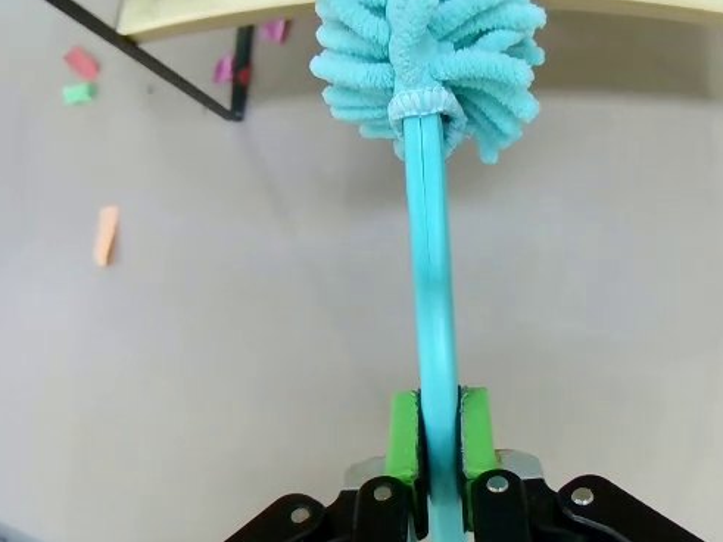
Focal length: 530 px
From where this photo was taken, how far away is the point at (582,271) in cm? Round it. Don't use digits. Thirty-five centimetres.
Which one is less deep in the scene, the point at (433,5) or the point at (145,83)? The point at (433,5).
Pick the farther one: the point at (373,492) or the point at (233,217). The point at (233,217).
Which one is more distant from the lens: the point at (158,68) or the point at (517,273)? The point at (517,273).
